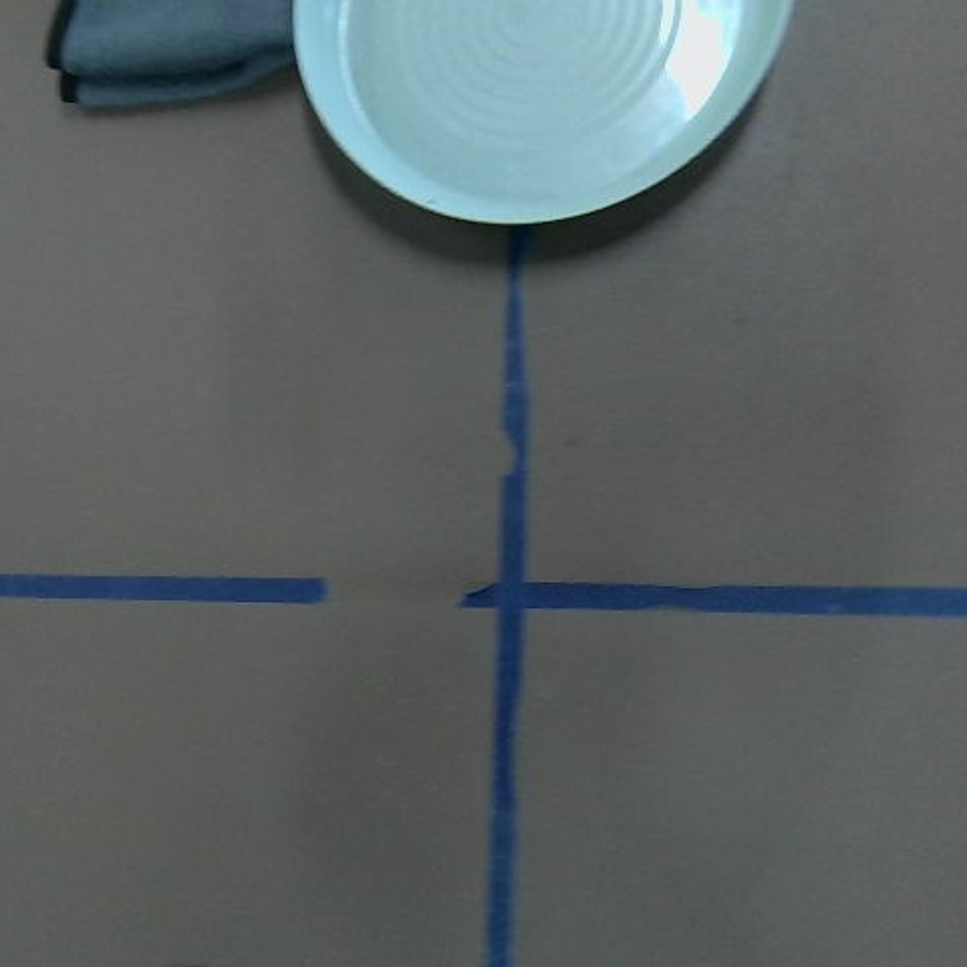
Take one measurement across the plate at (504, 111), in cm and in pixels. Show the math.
Actual size ≈ 15.8 cm
Edge pixels: (317, 111), (738, 111)
Apparent size = 738 - 317 = 421 px
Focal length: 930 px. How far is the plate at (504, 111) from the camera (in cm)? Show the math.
Depth = focal length * actual size / apparent size = 930 * 15.8 / 421 = 34.9 cm
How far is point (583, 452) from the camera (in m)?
0.352
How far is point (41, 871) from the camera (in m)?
0.380
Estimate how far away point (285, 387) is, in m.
0.378
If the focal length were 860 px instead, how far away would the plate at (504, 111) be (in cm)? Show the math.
Depth = focal length * actual size / apparent size = 860 * 15.8 / 421 = 32.3 cm
